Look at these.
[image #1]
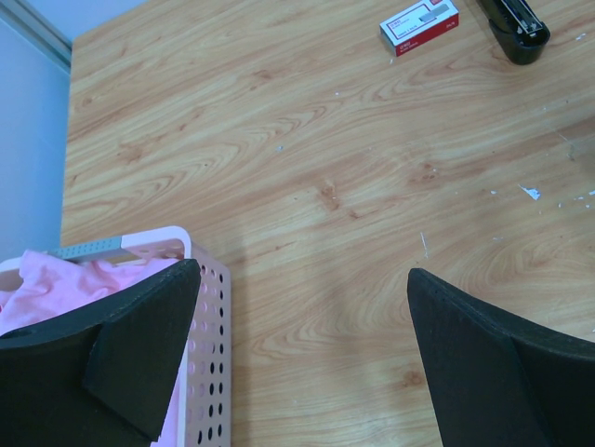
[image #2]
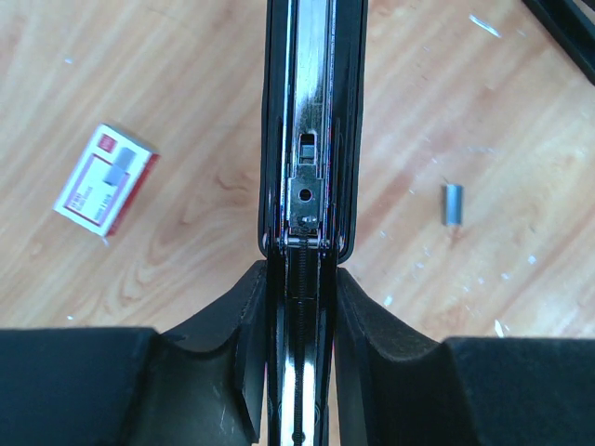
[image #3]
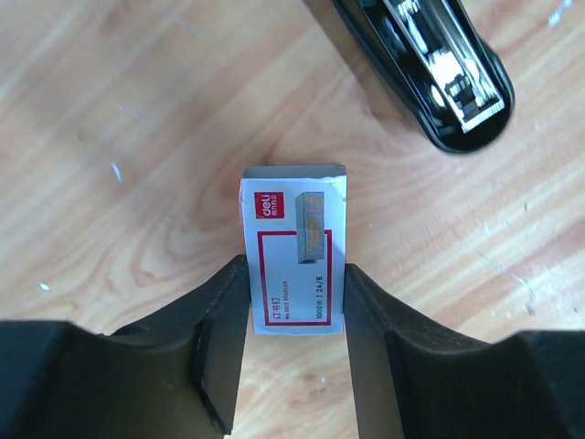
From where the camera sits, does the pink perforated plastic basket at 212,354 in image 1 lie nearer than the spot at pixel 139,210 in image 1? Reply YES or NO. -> YES
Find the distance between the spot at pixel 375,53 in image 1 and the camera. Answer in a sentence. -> The spot at pixel 375,53 in image 1 has a depth from the camera of 384 millimetres.
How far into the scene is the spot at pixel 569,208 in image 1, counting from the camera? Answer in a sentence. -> The z-distance from the camera to the spot at pixel 569,208 in image 1 is 277 millimetres.
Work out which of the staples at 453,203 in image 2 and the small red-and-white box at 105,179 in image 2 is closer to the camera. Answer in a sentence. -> Of the staples at 453,203 in image 2 and the small red-and-white box at 105,179 in image 2, the one in front from the camera's view is the small red-and-white box.
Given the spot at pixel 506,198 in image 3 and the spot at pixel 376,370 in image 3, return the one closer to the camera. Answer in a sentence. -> Weighing the spot at pixel 506,198 in image 3 against the spot at pixel 376,370 in image 3 for camera distance, the nearer is the spot at pixel 376,370 in image 3.
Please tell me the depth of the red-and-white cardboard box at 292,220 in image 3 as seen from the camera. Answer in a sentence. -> The red-and-white cardboard box at 292,220 in image 3 is at a depth of 125 millimetres.
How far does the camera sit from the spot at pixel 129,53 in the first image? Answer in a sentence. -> Looking through the camera, the spot at pixel 129,53 in the first image is about 517 millimetres away.
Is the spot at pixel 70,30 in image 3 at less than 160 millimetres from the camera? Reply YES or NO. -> YES
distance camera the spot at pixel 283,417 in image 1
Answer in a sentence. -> The camera sees the spot at pixel 283,417 in image 1 at a depth of 288 millimetres.
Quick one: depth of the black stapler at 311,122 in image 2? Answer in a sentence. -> The black stapler at 311,122 in image 2 lies at roughly 116 millimetres from the camera.
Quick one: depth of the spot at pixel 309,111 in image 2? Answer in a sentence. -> The spot at pixel 309,111 in image 2 is at a depth of 116 millimetres.
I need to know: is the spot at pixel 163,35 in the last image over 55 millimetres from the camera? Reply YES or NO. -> YES
